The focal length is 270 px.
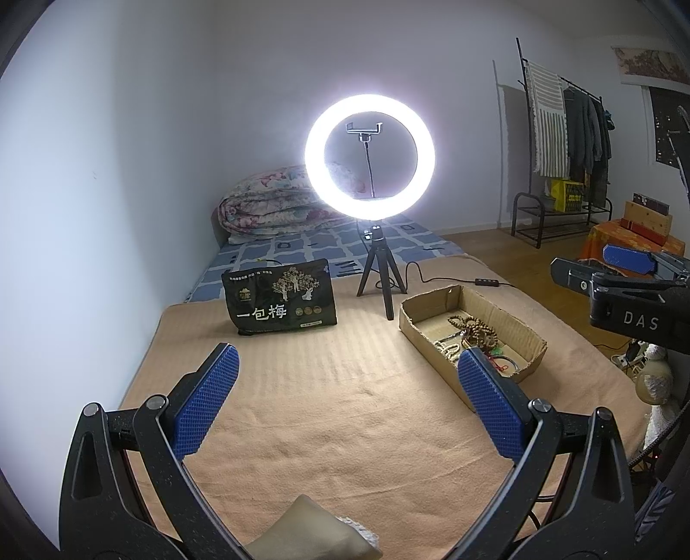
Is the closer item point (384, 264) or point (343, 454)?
point (343, 454)

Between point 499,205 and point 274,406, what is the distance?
2367 millimetres

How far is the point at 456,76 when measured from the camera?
1.51m

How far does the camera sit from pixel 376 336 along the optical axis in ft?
1.73

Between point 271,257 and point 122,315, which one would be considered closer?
point 122,315

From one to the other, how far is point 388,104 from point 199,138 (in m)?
1.03

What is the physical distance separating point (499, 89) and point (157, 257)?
2.60 m

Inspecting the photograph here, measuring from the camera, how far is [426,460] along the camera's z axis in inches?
10.68

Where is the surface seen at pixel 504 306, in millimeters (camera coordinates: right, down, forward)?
(382, 84, 555)

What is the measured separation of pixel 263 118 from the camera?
4.643 ft

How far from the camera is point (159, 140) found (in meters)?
0.65

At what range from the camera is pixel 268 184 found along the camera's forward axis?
3.882ft

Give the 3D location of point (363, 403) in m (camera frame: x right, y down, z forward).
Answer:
(0.027, 0.205, 0.375)

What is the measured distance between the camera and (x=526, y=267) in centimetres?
139.8

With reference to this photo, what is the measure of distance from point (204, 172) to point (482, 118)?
2.04 m

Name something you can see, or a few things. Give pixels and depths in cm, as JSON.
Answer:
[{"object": "box", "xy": [496, 317], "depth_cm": 46.2}]

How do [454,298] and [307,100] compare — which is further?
[307,100]

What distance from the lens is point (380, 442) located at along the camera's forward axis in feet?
1.01
